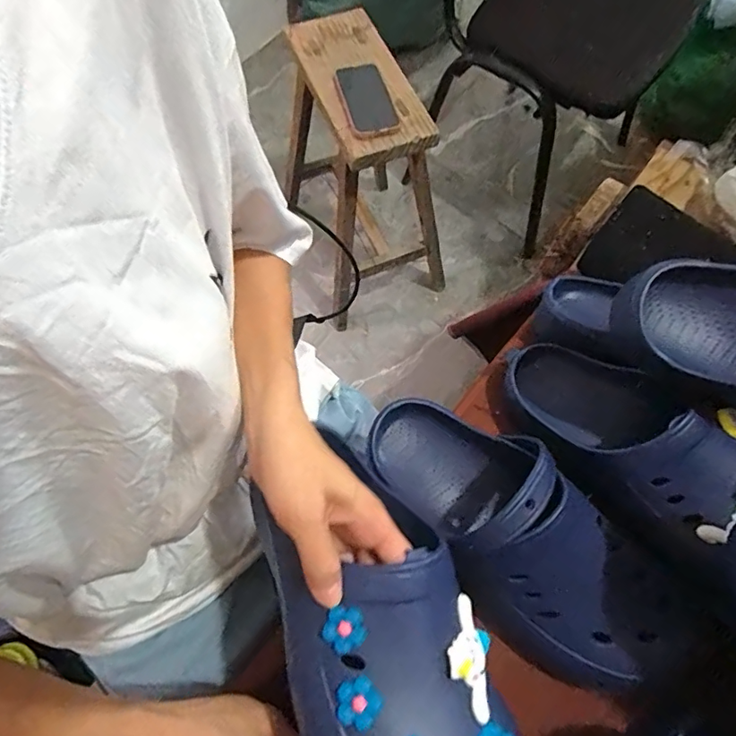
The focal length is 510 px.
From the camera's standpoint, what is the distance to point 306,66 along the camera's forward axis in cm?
94.8

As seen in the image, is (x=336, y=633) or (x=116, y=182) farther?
(x=336, y=633)

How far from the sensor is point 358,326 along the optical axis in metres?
1.287

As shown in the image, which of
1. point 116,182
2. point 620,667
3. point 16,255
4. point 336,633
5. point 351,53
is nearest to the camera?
point 16,255

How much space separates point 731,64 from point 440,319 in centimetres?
100.2

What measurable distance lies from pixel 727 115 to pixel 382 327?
1.115 m

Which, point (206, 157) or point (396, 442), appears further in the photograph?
point (396, 442)

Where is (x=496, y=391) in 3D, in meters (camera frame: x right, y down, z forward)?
(0.130, 0.024, 0.518)

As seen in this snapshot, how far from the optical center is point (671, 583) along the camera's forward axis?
0.395 metres

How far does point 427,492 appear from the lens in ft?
1.503

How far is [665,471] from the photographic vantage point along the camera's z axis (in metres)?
0.396

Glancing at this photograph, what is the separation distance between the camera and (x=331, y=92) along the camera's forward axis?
92.8 centimetres

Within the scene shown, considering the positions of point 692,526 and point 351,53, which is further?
point 351,53

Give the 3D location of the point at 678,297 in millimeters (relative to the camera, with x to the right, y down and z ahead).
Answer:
(239, -54, 397)

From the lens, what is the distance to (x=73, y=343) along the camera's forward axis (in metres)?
0.206

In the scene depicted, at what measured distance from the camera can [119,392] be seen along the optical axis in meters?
0.235

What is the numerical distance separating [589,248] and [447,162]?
107.4cm

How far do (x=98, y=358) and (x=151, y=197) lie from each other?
0.254ft

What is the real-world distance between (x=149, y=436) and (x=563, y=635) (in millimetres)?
341

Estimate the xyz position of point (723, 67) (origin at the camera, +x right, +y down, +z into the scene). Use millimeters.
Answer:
(932, -787, 1348)

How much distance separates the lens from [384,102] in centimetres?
91.7

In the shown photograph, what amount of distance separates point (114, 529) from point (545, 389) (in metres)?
0.391

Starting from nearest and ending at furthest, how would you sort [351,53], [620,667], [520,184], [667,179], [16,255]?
[16,255] < [620,667] < [667,179] < [351,53] < [520,184]
